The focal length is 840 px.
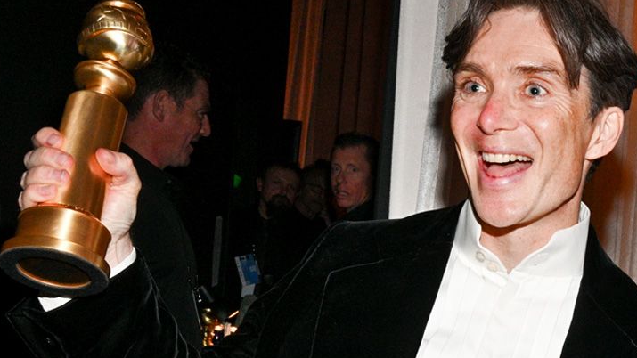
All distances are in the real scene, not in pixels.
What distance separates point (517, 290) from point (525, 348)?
0.12 metres

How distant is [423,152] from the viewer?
228 centimetres

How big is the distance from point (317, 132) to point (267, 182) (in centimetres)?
363

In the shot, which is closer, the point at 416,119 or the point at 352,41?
the point at 416,119

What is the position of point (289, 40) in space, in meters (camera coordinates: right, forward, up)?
(-0.35, 10.46, 1.73)

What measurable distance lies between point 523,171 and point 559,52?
253 millimetres

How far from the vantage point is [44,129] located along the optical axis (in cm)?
114

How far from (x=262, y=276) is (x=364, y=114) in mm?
4021

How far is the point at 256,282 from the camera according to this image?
494 cm

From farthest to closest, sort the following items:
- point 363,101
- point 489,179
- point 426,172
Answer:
point 363,101 > point 426,172 > point 489,179

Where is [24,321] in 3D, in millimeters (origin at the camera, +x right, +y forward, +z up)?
(-456, 1339, -220)

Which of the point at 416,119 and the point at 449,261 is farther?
the point at 416,119

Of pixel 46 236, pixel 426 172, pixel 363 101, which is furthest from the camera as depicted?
pixel 363 101

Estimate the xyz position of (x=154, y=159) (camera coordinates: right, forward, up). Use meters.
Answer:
(-0.63, 3.28, 0.07)

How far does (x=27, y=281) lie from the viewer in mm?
1110

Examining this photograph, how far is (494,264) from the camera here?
168 centimetres

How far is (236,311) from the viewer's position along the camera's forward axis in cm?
479

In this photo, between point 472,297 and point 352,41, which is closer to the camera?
point 472,297

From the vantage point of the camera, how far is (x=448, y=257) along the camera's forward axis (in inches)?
69.1

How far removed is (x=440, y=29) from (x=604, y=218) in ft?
3.07

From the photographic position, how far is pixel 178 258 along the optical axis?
2.79 m

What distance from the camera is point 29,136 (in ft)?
11.2

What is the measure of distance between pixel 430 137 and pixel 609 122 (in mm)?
608
